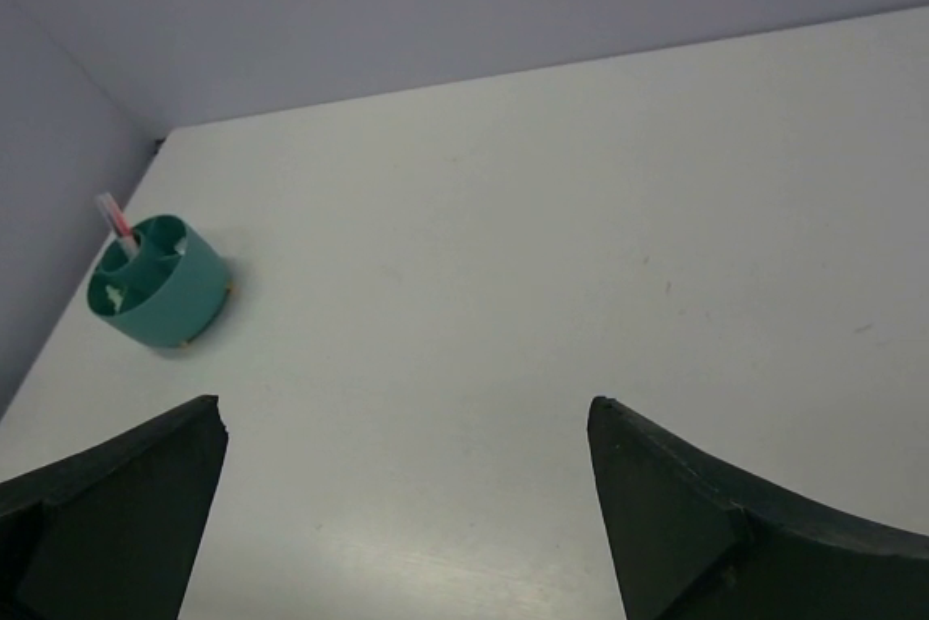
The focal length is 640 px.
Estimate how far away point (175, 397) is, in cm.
71.7
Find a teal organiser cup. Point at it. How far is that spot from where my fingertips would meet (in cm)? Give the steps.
Where the fingertips would meet: at (403, 413), depth: about 14.9 cm
Teal organiser cup: at (161, 295), depth: about 66.9 cm
Forward = object depth - fingertip depth = 66.9 - 14.9 = 52.0 cm
Right of the fingertips: about -27.7 cm
Down from the fingertips: about -5.8 cm
Total distance = sqrt(forward^2 + right^2 + down^2) = sqrt(52.0^2 + (-27.7)^2 + (-5.8)^2) = 59.2 cm
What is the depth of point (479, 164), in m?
0.72
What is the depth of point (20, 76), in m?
0.92
